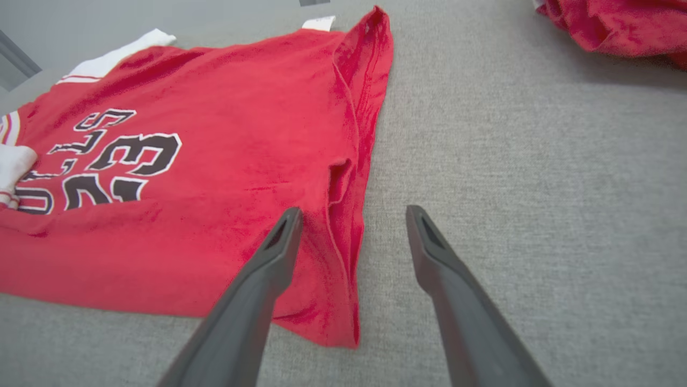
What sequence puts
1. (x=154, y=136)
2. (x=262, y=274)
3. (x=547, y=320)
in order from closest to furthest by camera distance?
1. (x=262, y=274)
2. (x=547, y=320)
3. (x=154, y=136)

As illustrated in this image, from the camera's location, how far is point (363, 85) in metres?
0.189

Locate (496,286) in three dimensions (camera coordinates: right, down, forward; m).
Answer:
(0.066, 0.040, 0.112)

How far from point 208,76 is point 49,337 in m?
0.215

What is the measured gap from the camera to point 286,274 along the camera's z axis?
8.5 centimetres

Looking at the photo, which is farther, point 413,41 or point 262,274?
point 413,41

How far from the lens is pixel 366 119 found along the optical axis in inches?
6.75

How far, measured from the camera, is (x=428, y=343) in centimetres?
10.7

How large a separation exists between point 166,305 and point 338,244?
97mm

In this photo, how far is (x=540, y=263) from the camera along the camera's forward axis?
0.370 ft

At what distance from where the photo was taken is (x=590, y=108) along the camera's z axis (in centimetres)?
15.1

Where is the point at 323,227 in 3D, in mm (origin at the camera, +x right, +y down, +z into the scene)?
(-8, 15, 119)

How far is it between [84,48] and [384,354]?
1183 millimetres

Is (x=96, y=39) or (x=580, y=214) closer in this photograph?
(x=580, y=214)

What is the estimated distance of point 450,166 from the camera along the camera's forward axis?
146mm

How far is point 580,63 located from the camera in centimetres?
17.3

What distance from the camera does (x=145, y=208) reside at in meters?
0.159

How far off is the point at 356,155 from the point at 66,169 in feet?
0.782

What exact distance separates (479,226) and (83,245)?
0.232 m

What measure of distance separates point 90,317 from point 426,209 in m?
0.196

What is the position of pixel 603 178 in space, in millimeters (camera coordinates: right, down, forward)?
(129, -7, 127)

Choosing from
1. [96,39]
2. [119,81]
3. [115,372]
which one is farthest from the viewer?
[96,39]

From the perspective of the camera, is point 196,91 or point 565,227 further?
point 196,91
